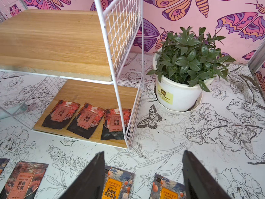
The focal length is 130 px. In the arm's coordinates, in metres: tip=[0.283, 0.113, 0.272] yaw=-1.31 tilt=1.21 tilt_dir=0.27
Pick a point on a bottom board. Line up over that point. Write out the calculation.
Bottom board: at (98, 93)
Where the gripper would land: (146, 196)
Offset right in the image ~ -0.170 m
Offset up in the image ~ 0.264 m
Image right, in the arm's axes = (cos(yaw), sin(yaw)) = (cos(-1.31), sin(-1.31)) = (0.258, -0.966)
Image up, in the arm's axes = (-sin(yaw), cos(yaw)) = (0.966, 0.258)
Move = offset right * image right + offset up * image up = -0.170 * (0.258, -0.966) + 0.264 * (0.966, 0.258) = (0.211, 0.232) m
Target = tip + move = (0.283, 0.113) + (0.211, 0.232) = (0.494, 0.345) m
Distance to move = sqrt(0.211**2 + 0.232**2) = 0.314 m
Already lined up (within 0.02 m)? 0.314 >= 0.02, so no
